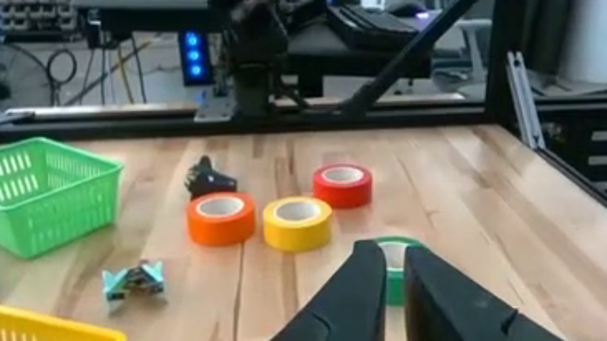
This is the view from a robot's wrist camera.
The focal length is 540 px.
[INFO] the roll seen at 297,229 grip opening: 56 mm
